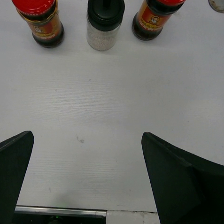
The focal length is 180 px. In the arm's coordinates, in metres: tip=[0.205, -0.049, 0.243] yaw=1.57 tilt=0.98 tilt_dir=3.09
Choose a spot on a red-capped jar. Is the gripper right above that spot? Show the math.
Red-capped jar: pixel (42, 22)
Where the gripper would land: (85, 132)
Offset right in the picture ≈ -0.069 m
Offset up in the picture ≈ 0.174 m
Picture right, in the arm's axes = (cos(yaw), sin(yaw)) = (cos(1.57), sin(1.57)) = (0.001, 1.000)
Picture up, in the arm's axes = (-sin(yaw), cos(yaw)) = (-1.000, 0.001)
Move = offset right * picture right + offset up * picture up = -0.069 * (0.001, 1.000) + 0.174 * (-1.000, 0.001) = (-0.174, -0.069) m
Target = tip + move = (0.205, -0.049) + (-0.174, -0.069) = (0.031, -0.118) m
Distance to move = sqrt((-0.174)^2 + (-0.069)^2) = 0.187 m
Lined up (within 0.02 m)? 0.187 >= 0.02, so no
